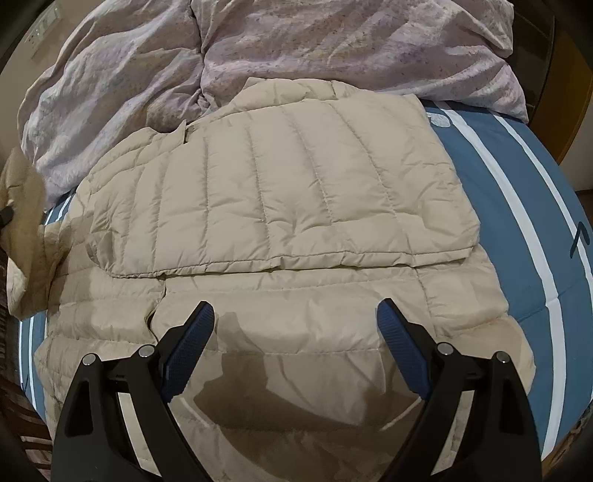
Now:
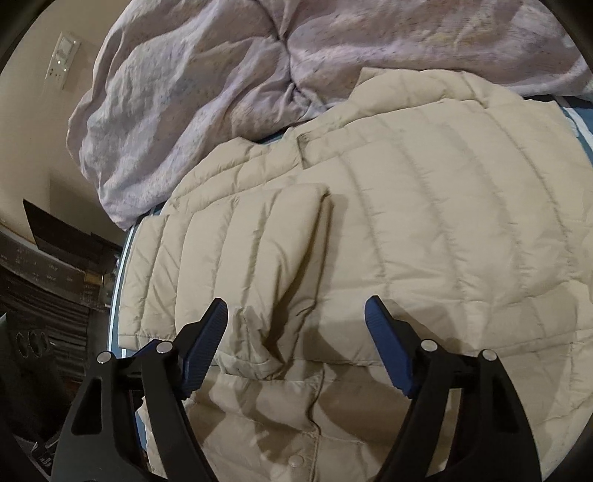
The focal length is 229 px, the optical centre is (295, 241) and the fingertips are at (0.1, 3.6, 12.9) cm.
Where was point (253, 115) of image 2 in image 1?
[163, 110]
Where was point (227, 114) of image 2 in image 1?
[145, 107]
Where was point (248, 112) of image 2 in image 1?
[160, 108]
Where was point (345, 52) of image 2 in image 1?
[241, 65]
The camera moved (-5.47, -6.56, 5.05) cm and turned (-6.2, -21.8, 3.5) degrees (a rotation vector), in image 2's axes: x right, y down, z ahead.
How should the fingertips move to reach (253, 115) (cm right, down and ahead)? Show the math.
In image 1: (163, 110)
Lens distortion: too large to triangulate
Estimated depth: about 26.0 cm
Right of the camera: about -5.4 cm
Down from the camera: about -16.3 cm
Offset = (right, down, depth) - fingertips = (-5.4, -16.3, 26.0) - (0.1, 3.6, 12.9) = (-5.5, -19.9, 13.1) cm
Between the fingers? no
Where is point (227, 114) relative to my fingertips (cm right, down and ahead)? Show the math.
In image 1: (145, 107)
Lens distortion: too large to triangulate
Estimated depth: about 26.4 cm
Right of the camera: about -9.2 cm
Down from the camera: about -17.1 cm
Offset = (right, down, depth) - fingertips = (-9.2, -17.1, 26.4) - (0.1, 3.6, 12.9) = (-9.3, -20.7, 13.5) cm
Between the fingers? no
